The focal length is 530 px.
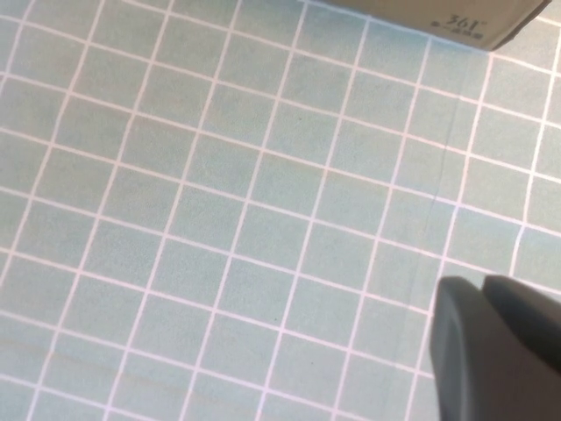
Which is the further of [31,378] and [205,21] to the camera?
[205,21]

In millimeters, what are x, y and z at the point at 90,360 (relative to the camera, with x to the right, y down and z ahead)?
(-127, 94, 363)

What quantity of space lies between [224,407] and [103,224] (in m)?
0.152

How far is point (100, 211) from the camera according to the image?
0.379 meters

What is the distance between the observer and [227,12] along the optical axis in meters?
0.406

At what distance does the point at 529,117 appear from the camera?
0.402 metres

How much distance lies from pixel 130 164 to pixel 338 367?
0.677 feet

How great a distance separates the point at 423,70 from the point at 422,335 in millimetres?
197

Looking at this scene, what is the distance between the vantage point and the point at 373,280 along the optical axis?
1.242 ft

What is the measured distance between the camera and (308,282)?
0.377m

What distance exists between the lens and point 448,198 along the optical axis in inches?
15.33

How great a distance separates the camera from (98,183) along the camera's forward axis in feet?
1.253

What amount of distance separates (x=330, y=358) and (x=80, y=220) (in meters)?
0.201

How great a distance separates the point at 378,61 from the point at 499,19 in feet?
0.283

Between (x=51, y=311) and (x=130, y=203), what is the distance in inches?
3.56

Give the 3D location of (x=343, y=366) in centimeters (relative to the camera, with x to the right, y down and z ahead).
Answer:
(4.5, 10.0, 36.8)

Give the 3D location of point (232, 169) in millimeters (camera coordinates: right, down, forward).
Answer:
(-33, -38, 387)

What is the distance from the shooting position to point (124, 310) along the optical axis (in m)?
0.369

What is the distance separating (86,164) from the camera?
0.384 meters
